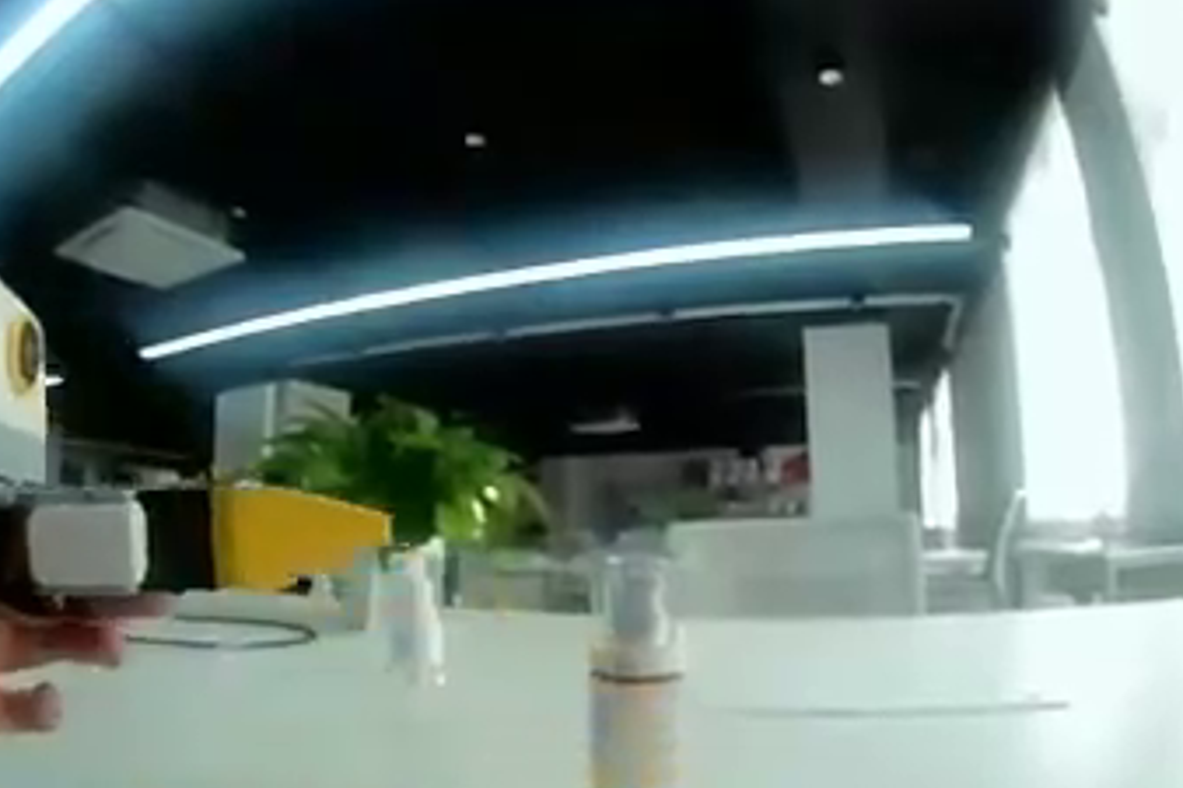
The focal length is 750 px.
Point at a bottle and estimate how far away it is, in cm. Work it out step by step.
Pixel: (635, 646)
Endpoints: (589, 720), (673, 725)
Size in the image = sqrt((673 - 589)**2 + (725 - 720)**2) = 84 px
Actual size ~ 3.0 cm
Distance from the camera = focal length * actual size / size in the image = 750 * 3.0 / 84 = 26.8 cm
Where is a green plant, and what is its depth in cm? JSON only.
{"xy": [404, 460], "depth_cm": 91.8}
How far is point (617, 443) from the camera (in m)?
5.589
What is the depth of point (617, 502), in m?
5.508
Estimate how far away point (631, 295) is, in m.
4.772
